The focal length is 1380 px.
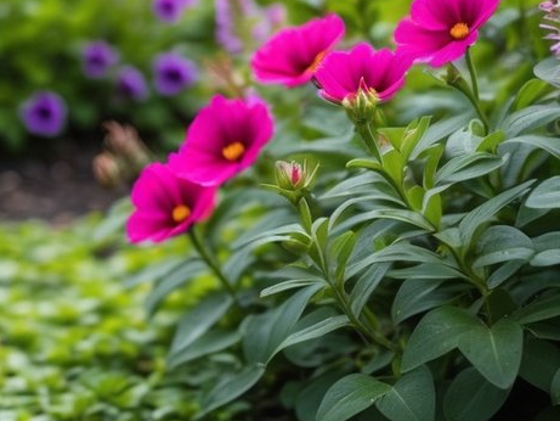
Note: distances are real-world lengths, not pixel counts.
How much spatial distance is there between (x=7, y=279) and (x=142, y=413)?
1.00 m

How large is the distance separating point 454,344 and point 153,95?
276 centimetres

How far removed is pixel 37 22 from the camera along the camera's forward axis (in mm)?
4583

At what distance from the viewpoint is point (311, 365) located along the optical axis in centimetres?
253

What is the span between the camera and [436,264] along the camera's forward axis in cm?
218

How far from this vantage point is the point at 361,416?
8.30 feet

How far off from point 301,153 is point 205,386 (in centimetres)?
50

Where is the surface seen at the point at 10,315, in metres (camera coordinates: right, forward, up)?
(-0.63, 3.22, -0.25)

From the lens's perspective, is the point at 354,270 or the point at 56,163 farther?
the point at 56,163

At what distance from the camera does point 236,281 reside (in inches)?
103

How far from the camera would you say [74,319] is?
318 centimetres

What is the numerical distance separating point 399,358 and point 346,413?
0.16 m

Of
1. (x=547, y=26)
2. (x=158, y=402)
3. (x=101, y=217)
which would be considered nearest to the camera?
(x=547, y=26)

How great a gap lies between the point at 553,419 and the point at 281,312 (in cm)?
47

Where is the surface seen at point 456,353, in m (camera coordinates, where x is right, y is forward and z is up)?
(0.30, 2.43, -0.24)

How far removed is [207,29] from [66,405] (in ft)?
8.23

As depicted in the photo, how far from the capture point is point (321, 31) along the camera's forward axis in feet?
7.69

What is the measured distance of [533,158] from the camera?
7.64 feet

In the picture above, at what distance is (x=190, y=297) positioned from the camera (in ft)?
9.88

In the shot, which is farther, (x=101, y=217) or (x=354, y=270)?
(x=101, y=217)

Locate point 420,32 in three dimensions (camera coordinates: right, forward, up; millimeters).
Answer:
(215, 2179, 274)

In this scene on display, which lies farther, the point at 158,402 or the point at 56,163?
the point at 56,163

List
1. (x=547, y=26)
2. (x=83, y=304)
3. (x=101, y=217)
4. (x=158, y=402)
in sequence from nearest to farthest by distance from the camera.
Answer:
(x=547, y=26) < (x=158, y=402) < (x=83, y=304) < (x=101, y=217)
